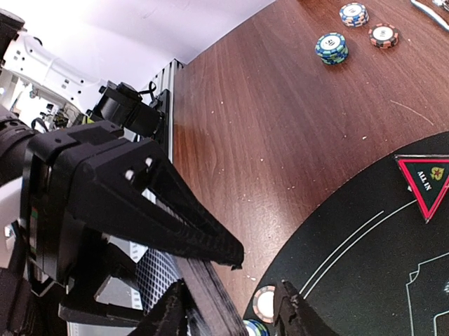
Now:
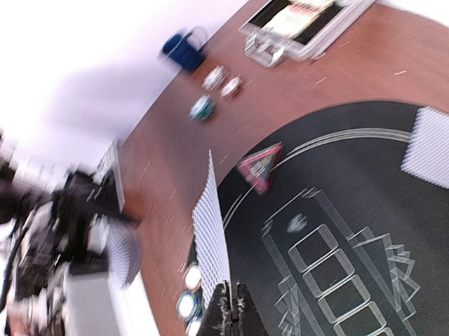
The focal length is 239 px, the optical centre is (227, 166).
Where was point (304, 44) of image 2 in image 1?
out of view
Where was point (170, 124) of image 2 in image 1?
[269, 55]
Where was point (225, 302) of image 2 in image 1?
on the gripper
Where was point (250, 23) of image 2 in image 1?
out of view
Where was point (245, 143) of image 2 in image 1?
[405, 127]
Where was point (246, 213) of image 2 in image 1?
[390, 241]
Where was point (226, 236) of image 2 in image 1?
[346, 263]
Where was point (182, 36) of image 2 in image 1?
out of view
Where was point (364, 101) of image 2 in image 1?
out of view
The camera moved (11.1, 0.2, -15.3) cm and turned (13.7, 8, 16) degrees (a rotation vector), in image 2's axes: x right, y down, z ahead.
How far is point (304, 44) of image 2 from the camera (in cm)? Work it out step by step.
Same point in image 1: out of view, so can't triangulate
Depth by eye ≈ 33.1 cm
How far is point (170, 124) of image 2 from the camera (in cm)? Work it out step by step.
Same point in image 1: (269, 55)
Lens distortion: too large to triangulate
Depth by eye ≈ 54.5 cm
